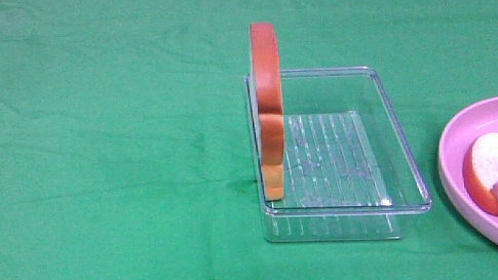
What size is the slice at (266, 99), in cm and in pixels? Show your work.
Physical size ~ 15.3 cm
Endpoints: (261, 22), (274, 199)
Size in the image = sqrt((274 - 261)**2 + (199 - 22)**2) = 177 px
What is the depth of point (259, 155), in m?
0.443
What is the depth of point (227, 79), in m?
0.601
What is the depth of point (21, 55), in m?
0.648
